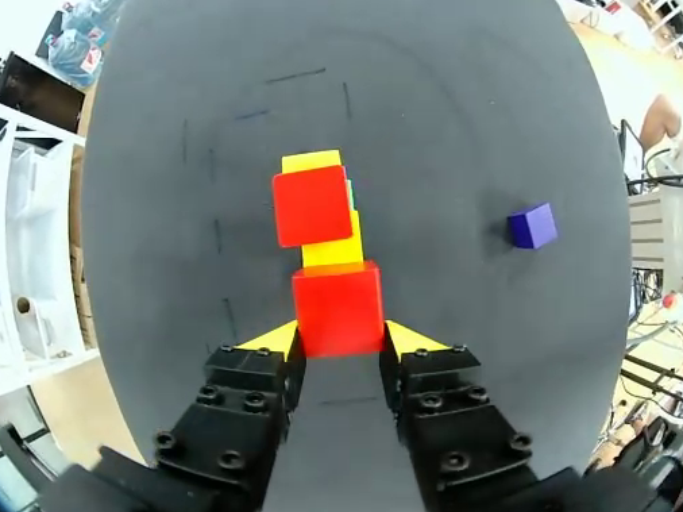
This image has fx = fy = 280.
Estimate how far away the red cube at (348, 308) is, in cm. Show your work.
True size ≈ 3.1 cm
Edge pixels: (296, 314), (382, 305)
Size in pixels = sqrt((382 - 296)^2 + (314 - 305)^2) = 86 px
Depth = focal length * true size / size in pixels = 280 * 3.1 / 86 = 10.1 cm
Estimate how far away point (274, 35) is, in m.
0.249
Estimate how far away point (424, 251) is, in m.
0.225
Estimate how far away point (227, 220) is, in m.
0.235
